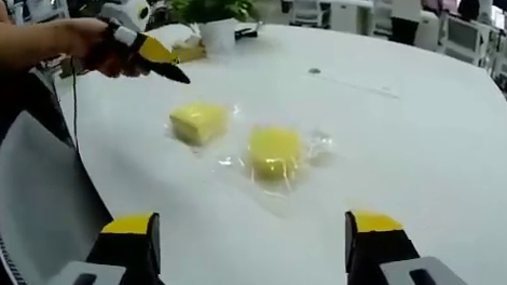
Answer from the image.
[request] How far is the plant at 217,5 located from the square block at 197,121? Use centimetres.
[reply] About 55.8 cm apart.
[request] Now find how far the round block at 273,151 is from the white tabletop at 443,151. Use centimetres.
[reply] Estimated: 31.7 cm.
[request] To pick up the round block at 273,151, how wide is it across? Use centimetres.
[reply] The round block at 273,151: about 7.5 cm.
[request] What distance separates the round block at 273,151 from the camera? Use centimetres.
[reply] Around 31.1 cm.
